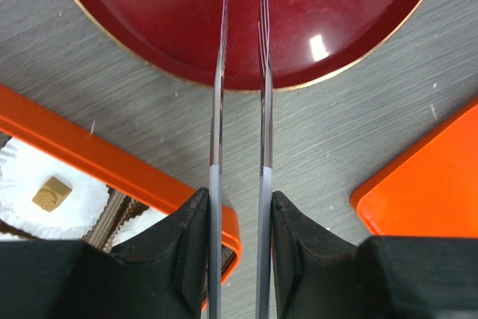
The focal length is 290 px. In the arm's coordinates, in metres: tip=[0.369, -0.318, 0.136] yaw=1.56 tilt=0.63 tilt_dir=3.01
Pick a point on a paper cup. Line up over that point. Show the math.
Paper cup: at (23, 167)
Spot straight below the gripper: (229, 149)
Error right in the picture ~ -0.175 m
Error up in the picture ~ -0.010 m
Picture right, in the arm's axes = (cos(yaw), sin(yaw)) = (cos(1.56), sin(1.56)) = (0.011, 1.000)
Picture up, in the arm's axes = (-sin(yaw), cos(yaw)) = (-1.000, 0.011)
Move = error right * picture right + error up * picture up = -0.175 * (0.011, 1.000) + (-0.010) * (-1.000, 0.011) = (0.008, -0.175) m
Goal = tip + move = (0.369, -0.318) + (0.008, -0.175) = (0.377, -0.493) m
Length of the move = sqrt(0.008**2 + (-0.175)**2) = 0.175 m
Lined up before moving (within 0.02 m)? 0.175 >= 0.02, so no
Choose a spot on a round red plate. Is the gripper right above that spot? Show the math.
Round red plate: at (326, 31)
Spot straight below the gripper: (229, 149)
Error right in the picture ~ 0.080 m
Error up in the picture ~ 0.099 m
Picture right, in the arm's axes = (cos(yaw), sin(yaw)) = (cos(1.56), sin(1.56)) = (0.011, 1.000)
Picture up, in the arm's axes = (-sin(yaw), cos(yaw)) = (-1.000, 0.011)
Move = error right * picture right + error up * picture up = 0.080 * (0.011, 1.000) + 0.099 * (-1.000, 0.011) = (-0.098, 0.081) m
Goal = tip + move = (0.369, -0.318) + (-0.098, 0.081) = (0.271, -0.237) m
Length of the move = sqrt((-0.098)**2 + 0.081**2) = 0.127 m
Lined up (within 0.02 m)? 0.127 >= 0.02, so no
